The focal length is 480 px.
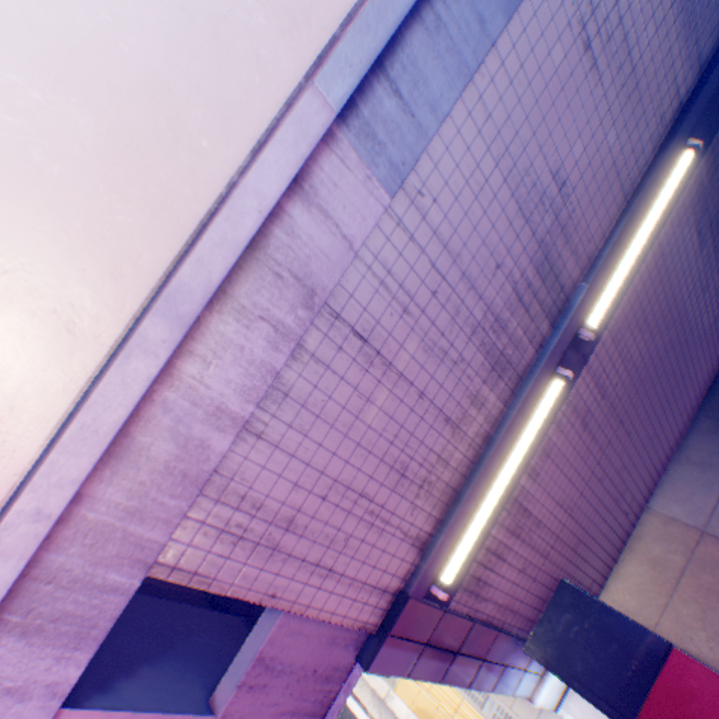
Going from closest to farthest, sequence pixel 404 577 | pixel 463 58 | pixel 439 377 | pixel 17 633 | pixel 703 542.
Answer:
pixel 17 633 < pixel 463 58 < pixel 439 377 < pixel 404 577 < pixel 703 542

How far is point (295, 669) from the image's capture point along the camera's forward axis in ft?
11.0

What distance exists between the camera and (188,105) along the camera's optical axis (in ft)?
6.89

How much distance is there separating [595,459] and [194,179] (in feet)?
17.1

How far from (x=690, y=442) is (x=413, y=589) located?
5.57 m

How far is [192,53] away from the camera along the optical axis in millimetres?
2070

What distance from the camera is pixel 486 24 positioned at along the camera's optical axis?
3.02 m

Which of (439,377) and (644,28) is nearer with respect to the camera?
(439,377)

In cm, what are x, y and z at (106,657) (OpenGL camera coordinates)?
(-160, -189, -292)

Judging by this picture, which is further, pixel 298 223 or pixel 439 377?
pixel 439 377

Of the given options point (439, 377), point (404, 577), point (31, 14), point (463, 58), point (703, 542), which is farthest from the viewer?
point (703, 542)

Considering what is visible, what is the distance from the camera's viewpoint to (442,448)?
3.75 m

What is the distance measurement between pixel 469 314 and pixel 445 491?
1.45 metres

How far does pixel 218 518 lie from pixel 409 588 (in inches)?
76.1

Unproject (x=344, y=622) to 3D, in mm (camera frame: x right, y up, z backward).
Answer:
(-116, -1974, -3513)

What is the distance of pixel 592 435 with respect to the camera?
17.6 ft

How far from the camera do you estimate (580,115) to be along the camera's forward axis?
3.84 meters

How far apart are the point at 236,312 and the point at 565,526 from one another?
4798 mm

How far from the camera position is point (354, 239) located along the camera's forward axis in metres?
2.77

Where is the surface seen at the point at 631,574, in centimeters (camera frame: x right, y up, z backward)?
(379, -301, -669)

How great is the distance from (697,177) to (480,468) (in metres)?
4.08

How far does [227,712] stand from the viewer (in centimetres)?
306

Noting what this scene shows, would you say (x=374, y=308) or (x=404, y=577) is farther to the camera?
(x=404, y=577)
